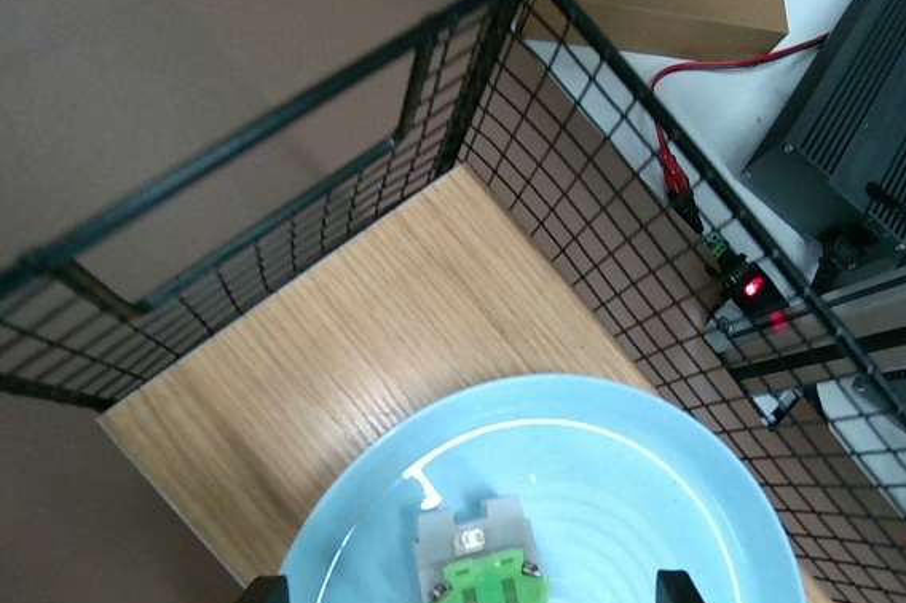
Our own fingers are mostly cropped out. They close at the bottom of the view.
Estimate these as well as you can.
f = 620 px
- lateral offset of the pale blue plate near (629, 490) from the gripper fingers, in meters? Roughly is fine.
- right 0.05 m
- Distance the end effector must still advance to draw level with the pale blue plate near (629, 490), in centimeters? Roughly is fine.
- ~6 cm
